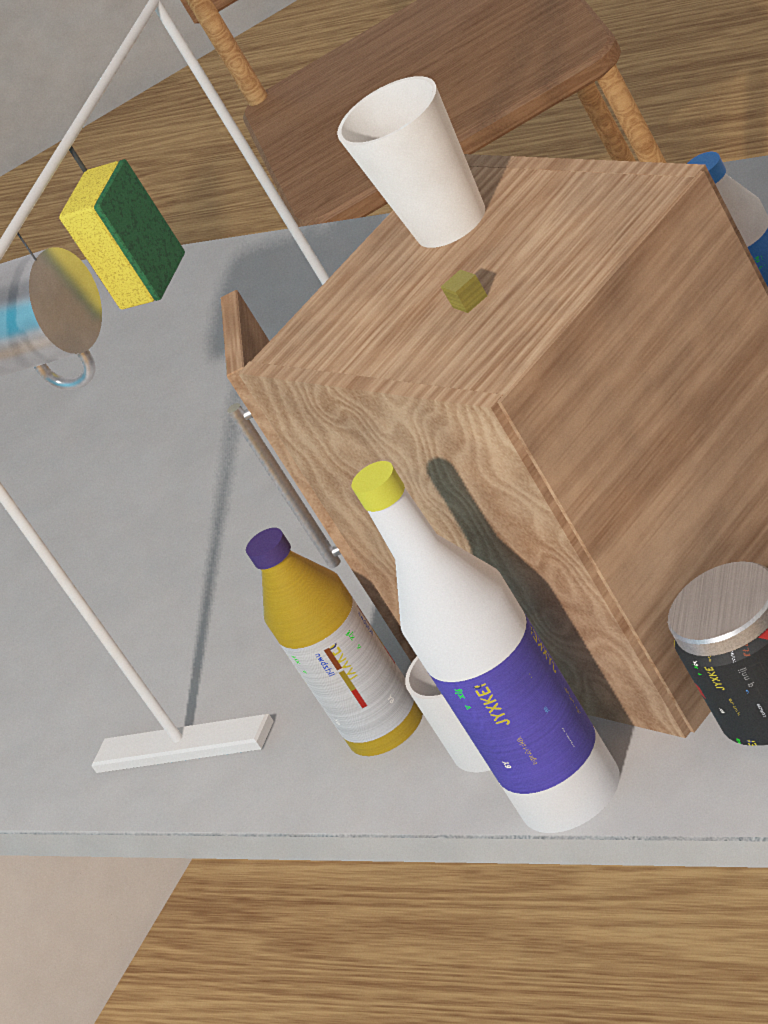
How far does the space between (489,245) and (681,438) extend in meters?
0.19

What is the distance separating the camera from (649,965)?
9.772ft

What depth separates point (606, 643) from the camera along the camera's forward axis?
6.658ft

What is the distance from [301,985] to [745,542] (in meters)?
1.29

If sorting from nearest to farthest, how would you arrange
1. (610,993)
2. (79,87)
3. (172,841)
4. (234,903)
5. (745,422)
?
(745,422)
(172,841)
(610,993)
(234,903)
(79,87)

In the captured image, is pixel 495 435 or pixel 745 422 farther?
pixel 745 422

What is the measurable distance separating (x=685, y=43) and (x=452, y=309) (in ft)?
8.23

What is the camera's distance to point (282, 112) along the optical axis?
12.413 ft

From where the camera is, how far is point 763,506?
2075 mm

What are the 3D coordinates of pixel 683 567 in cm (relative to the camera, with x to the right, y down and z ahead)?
(20.4, 3.8, 202.9)

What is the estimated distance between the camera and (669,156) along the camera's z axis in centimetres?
419.4

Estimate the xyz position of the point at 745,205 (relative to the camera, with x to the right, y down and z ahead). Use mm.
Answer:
(279, -236, 2294)

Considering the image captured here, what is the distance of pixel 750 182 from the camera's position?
257.8 cm

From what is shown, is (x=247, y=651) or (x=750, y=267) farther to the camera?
(x=247, y=651)

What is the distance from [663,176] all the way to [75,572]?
813 millimetres

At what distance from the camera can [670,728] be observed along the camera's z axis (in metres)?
2.06

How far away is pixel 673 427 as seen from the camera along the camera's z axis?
2005 mm
